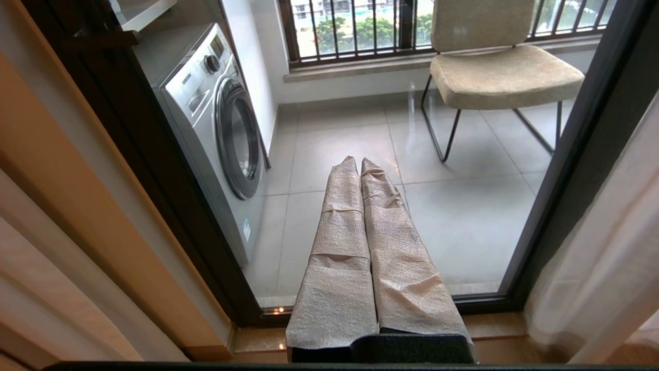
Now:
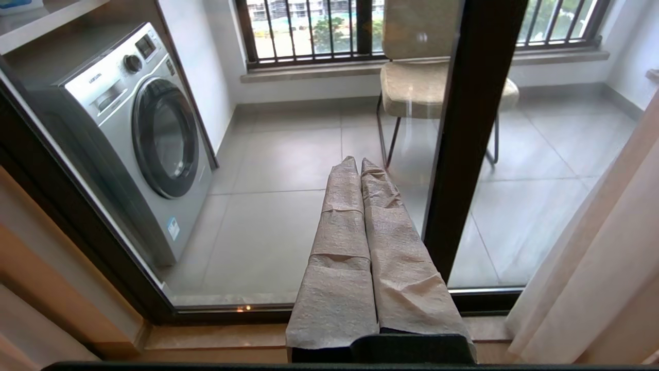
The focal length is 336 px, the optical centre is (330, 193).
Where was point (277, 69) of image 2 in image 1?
[319, 67]
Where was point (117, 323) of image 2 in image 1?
[213, 326]
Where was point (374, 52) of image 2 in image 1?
[417, 46]
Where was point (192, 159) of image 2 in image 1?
[257, 160]
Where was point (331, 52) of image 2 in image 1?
[374, 48]
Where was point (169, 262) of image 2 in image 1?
[243, 264]
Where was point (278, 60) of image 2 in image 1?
[320, 58]
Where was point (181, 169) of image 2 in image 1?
[249, 170]
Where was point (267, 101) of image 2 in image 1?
[308, 101]
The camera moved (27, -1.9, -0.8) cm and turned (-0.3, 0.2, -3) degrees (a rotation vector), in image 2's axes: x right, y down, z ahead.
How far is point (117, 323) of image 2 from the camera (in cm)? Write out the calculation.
In image 1: (213, 326)
Lens distortion: small
Corrected for the turn = (213, 326) rotated by (0.3, -0.2, 3) degrees = (205, 318)
Shift in x = 205 - 117 = 88 px
Pixels from centre = 205 - 330 = -125 px
Depth = (focal length * move right - pixels from centre * move ahead) / shift = (336 * 27 - (-125) * (-0.8)) / 88 = (9072 - 100) / 88 = 8972 / 88 = 102.0 cm
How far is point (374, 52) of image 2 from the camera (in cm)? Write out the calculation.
In image 1: (417, 46)
Lens distortion: small
Corrected for the turn = (417, 46) rotated by (0.3, -0.2, 3) degrees = (424, 49)
Shift in x = 424 - 374 = 50 px
Pixels from centre = 424 - 330 = 94 px
Depth = (focal length * move right - pixels from centre * move ahead) / shift = (336 * 27 - 94 * (-0.8)) / 50 = (9072 - (-75.2)) / 50 = 9147.2 / 50 = 182.9 cm
